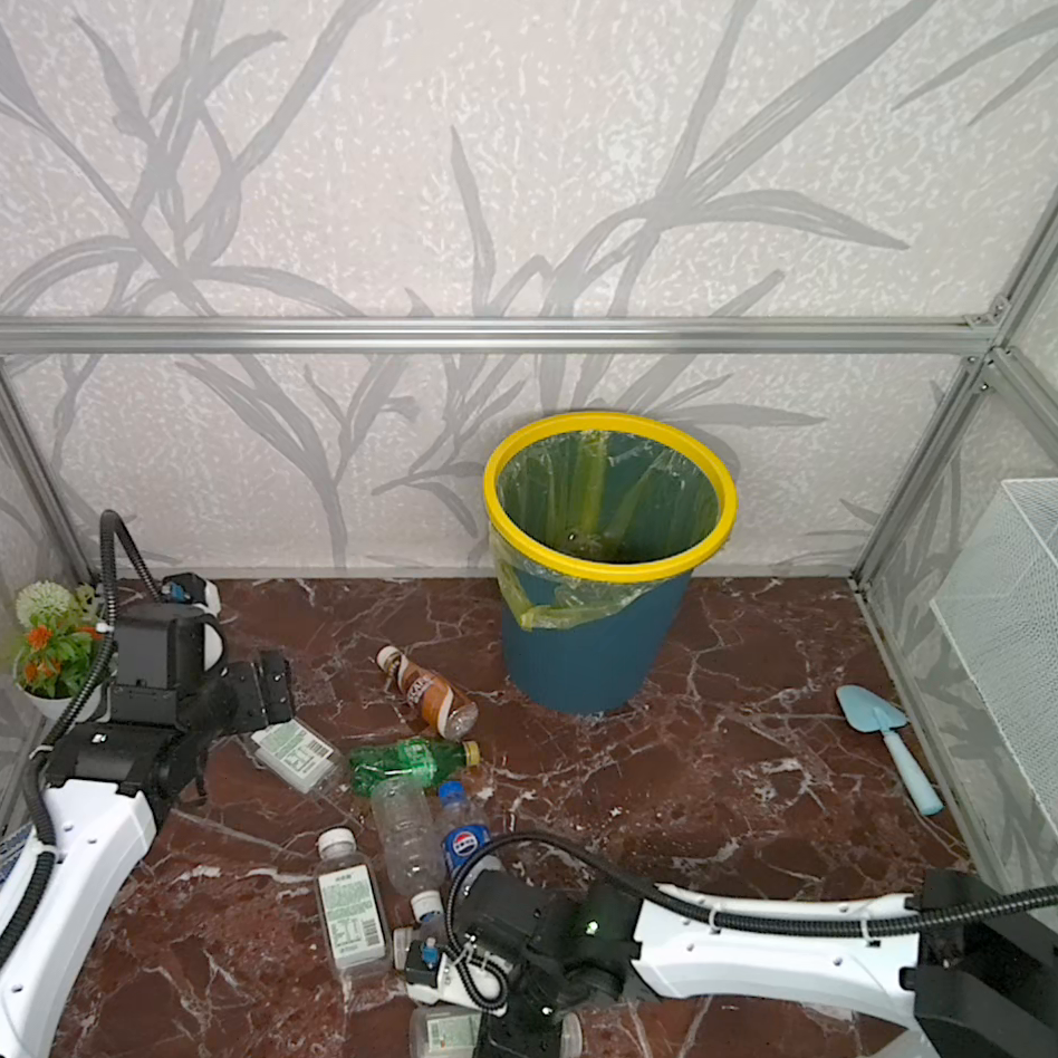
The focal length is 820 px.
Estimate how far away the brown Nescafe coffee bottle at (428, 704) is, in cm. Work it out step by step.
Edges: (386, 675), (470, 733)
True span ≈ 13.8 cm
Apparent span = √((470 - 386)² + (733 - 675)²) = 102 px
Depth = focal length × true span / apparent span = 820 × 13.8 / 102 = 110.9 cm
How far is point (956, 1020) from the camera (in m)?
0.419
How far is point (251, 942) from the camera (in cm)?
88.7
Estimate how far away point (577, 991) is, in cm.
60.1
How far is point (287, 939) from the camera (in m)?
0.889
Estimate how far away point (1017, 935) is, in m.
0.460
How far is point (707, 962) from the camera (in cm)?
53.5
